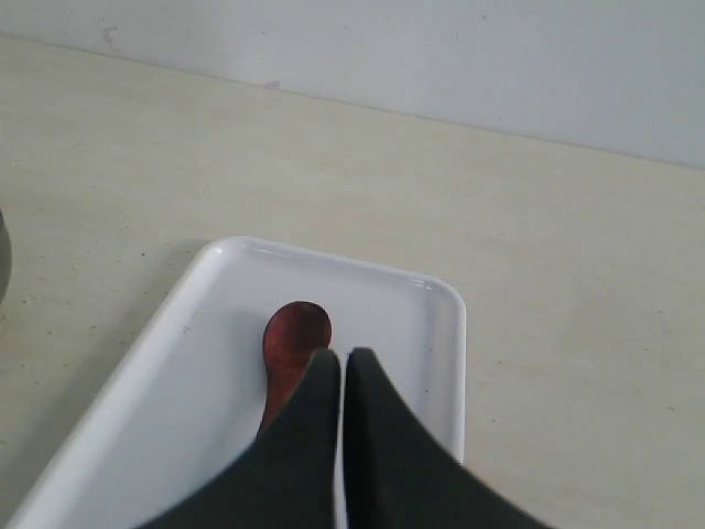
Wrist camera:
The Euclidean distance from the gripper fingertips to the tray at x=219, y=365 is 24.2 cm.
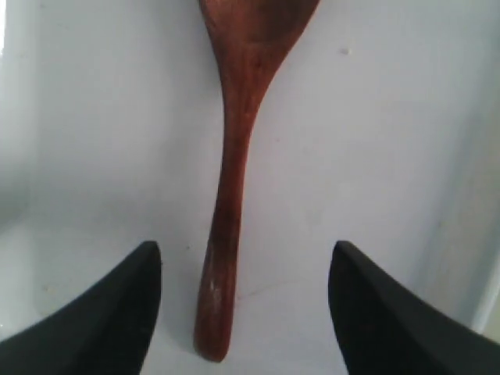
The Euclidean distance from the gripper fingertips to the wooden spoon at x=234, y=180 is 3.3 cm.
